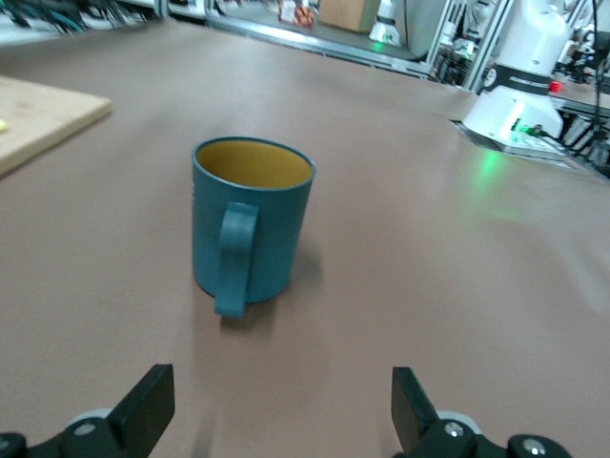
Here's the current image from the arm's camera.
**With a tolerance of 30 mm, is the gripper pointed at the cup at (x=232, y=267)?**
No

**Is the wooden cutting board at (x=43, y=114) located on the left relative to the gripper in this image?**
Yes

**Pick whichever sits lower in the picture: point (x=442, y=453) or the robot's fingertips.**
Point (x=442, y=453)

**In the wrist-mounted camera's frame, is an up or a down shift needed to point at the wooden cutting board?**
Up

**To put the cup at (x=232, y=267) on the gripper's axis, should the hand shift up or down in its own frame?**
Up

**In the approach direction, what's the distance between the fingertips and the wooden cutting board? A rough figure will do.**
Approximately 268 mm

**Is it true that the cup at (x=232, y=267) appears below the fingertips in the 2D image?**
No

